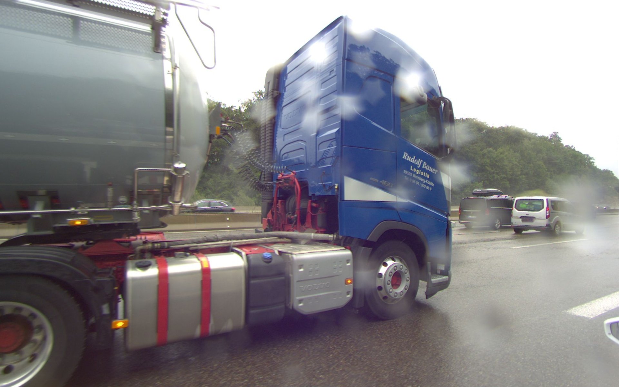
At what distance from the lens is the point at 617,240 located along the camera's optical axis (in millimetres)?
11954

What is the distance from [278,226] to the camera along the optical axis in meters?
4.13

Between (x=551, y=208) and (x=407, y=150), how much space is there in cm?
1462

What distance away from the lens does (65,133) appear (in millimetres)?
2513

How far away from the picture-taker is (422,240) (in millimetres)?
4263

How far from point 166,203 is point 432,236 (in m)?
3.39

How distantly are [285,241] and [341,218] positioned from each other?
707mm

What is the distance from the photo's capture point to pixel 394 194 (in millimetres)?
4014

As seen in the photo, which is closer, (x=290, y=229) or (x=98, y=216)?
(x=98, y=216)

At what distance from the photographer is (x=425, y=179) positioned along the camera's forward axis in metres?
4.34

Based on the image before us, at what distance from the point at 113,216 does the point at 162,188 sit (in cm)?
51

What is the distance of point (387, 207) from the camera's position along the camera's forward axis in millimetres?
3938

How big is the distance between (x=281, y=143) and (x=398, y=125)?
5.27ft

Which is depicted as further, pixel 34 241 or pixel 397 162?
pixel 397 162

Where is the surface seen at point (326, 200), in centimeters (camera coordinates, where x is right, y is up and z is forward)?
(16, -5, 354)

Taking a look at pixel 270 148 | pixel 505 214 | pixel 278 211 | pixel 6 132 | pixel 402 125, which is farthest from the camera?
pixel 505 214

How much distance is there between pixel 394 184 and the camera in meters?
4.02

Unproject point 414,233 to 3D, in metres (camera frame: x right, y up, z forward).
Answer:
(1.34, -0.47, 4.16)

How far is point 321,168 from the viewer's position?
3.56 m

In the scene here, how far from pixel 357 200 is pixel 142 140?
228cm

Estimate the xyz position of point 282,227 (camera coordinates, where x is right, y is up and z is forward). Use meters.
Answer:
(-0.39, -0.40, 4.15)

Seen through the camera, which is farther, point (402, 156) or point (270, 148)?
point (270, 148)

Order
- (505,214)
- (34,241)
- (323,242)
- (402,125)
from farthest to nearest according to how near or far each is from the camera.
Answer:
(505,214) → (402,125) → (323,242) → (34,241)
